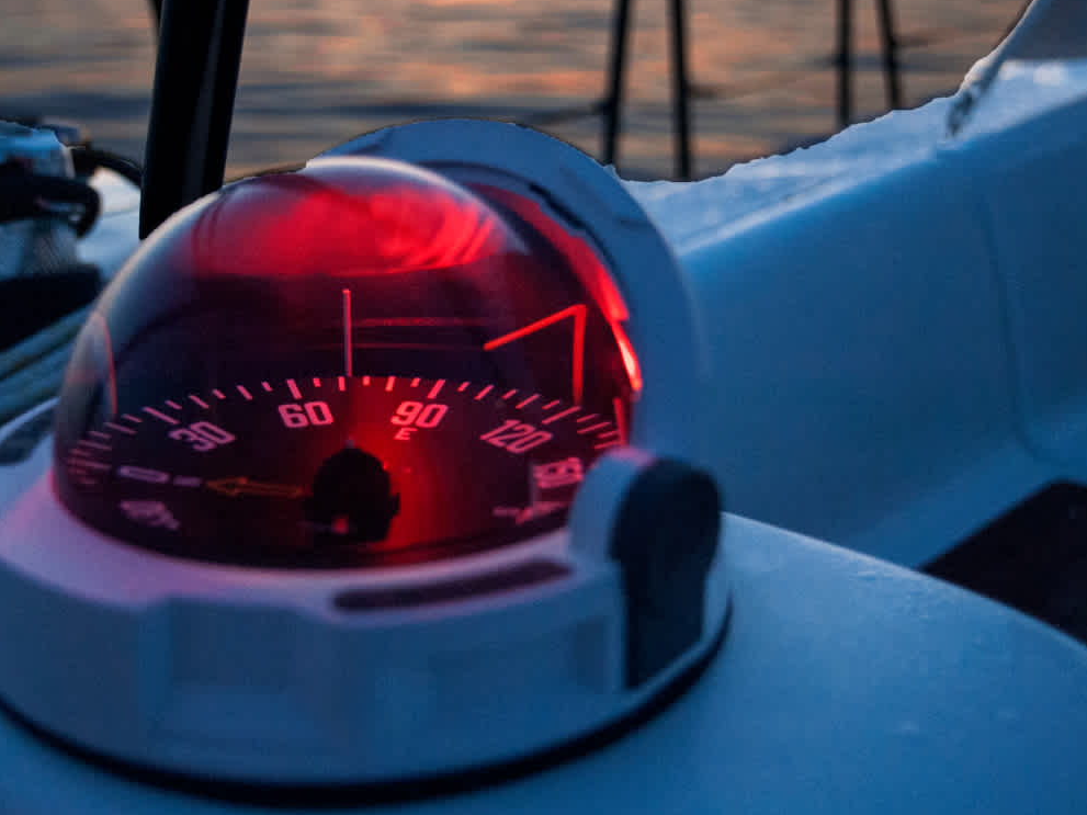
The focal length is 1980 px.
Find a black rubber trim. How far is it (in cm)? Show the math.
Location: (381, 788)
Endpoints: (9, 716), (701, 676)
Apparent span = √((701 - 9)² + (716 - 676)²) = 693 px
True span ≈ 15.5 cm
Depth = focal length · true span / apparent span = 1980 · 15.5 / 693 = 44.3 cm
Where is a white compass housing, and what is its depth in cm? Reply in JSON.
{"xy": [365, 483], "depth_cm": 47.6}
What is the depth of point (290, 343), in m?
0.540
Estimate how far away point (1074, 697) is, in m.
0.483
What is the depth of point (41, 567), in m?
0.456
